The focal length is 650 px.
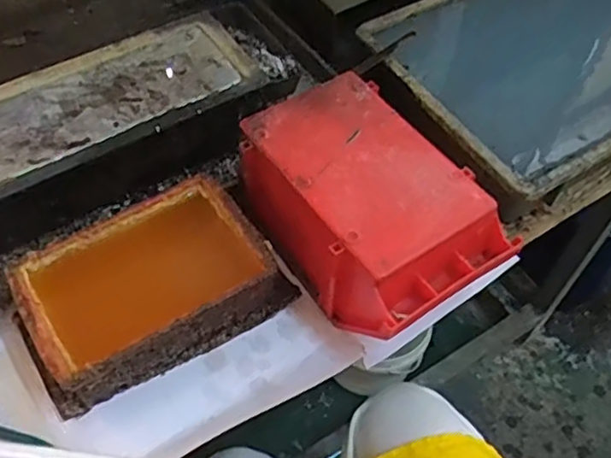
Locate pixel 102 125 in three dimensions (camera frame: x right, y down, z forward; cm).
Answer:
(-19.7, -10.1, 62.9)

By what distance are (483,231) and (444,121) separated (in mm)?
167

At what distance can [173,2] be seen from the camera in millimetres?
877

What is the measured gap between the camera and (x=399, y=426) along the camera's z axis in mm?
633

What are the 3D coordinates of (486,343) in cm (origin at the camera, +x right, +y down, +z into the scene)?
(35.8, 22.7, 128.0)

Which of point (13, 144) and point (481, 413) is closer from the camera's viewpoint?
point (13, 144)

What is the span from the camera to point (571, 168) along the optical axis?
0.645 m

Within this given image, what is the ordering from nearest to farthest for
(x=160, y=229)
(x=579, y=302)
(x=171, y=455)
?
(x=171, y=455)
(x=160, y=229)
(x=579, y=302)

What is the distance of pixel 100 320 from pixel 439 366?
0.827 metres

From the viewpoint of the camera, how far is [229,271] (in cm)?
59.6

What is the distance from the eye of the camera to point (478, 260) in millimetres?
582

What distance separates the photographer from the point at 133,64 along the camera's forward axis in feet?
2.232

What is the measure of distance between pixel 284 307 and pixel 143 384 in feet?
0.468

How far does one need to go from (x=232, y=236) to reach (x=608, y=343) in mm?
1178

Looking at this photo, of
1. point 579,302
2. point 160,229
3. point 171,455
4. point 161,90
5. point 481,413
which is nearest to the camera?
point 171,455

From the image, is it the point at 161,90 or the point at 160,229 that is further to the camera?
the point at 161,90

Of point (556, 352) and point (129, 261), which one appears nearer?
point (129, 261)

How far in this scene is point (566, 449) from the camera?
52.57 inches

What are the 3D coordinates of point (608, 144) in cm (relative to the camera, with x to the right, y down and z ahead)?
(31.2, -8.7, 66.6)

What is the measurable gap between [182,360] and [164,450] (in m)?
0.078

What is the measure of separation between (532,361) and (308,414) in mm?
509

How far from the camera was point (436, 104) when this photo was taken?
690mm

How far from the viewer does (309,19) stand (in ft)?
2.825
